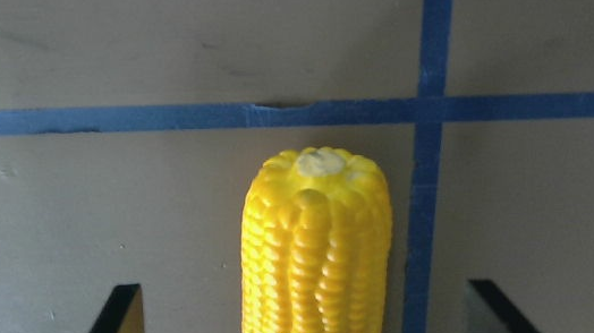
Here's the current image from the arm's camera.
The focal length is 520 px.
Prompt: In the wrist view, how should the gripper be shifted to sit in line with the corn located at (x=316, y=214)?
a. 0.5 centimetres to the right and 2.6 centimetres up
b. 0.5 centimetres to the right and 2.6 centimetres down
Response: a

